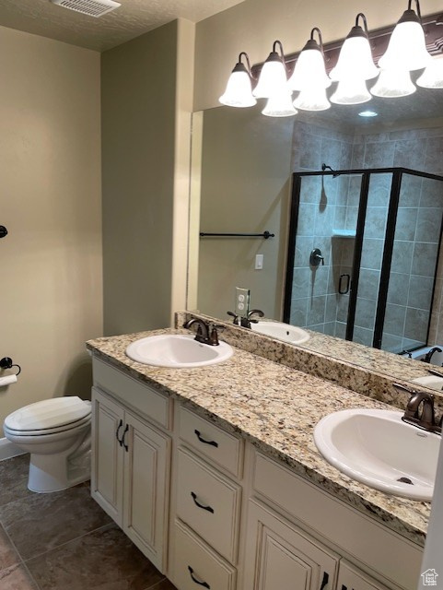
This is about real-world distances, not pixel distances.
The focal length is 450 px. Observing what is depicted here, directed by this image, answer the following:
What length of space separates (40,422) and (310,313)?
1479 mm

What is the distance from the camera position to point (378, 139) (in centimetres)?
163

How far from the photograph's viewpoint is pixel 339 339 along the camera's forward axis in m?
1.78

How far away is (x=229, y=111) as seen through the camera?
2168 millimetres

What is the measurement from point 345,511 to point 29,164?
239cm

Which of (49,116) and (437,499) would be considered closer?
(437,499)

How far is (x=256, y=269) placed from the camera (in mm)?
2176

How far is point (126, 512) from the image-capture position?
1.93 metres

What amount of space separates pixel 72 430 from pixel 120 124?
1726 mm

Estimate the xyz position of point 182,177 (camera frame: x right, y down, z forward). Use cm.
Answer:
(-20, -60, 230)

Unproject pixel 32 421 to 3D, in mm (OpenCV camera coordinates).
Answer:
(-970, 651, 2303)

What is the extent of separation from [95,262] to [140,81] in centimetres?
112

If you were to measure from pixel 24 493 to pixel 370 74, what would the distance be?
2551mm

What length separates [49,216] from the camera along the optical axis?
8.75 feet

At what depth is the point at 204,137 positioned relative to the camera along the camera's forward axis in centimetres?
229

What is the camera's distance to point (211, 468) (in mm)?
1477

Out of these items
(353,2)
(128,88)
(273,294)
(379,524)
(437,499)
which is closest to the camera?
(437,499)

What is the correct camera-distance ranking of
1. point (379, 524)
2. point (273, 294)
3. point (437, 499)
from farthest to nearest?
point (273, 294)
point (379, 524)
point (437, 499)

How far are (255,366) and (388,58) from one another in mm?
1215

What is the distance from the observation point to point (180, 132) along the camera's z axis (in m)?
2.24

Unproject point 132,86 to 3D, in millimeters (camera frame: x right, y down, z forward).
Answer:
(-494, -1153, 2479)

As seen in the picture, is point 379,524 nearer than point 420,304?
Yes

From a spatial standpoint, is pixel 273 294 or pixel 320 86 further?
pixel 273 294
